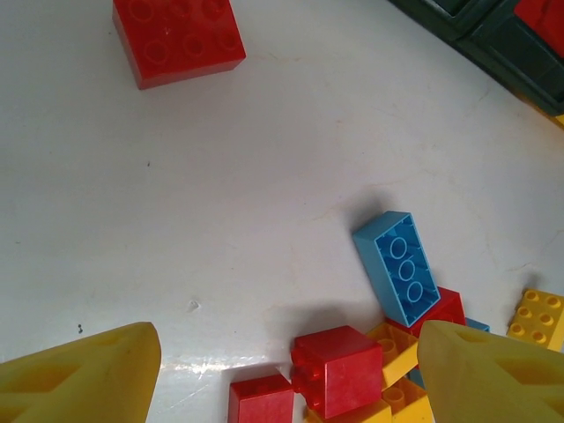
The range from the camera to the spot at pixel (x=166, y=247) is 16.5 cm.
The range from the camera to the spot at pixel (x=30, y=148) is 13.9 cm.
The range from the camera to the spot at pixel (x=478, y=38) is 20.5 cm.
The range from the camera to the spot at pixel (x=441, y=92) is 24.3 cm.
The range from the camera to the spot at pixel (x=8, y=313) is 13.9 cm.
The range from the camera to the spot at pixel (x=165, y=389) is 16.9 cm.
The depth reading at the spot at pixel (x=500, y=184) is 28.0 cm.
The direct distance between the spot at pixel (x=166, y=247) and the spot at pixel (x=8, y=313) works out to 6.6 cm.
